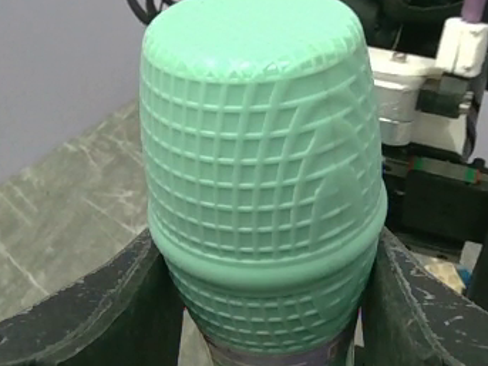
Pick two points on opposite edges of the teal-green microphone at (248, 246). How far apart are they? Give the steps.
Real span ≈ 3.8 cm
Endpoints: (162, 253), (377, 237)
Span in the image = √((377 − 162)² + (253 − 237)²) = 216 px
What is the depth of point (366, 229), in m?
0.108
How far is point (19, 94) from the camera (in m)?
0.732
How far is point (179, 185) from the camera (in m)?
0.098
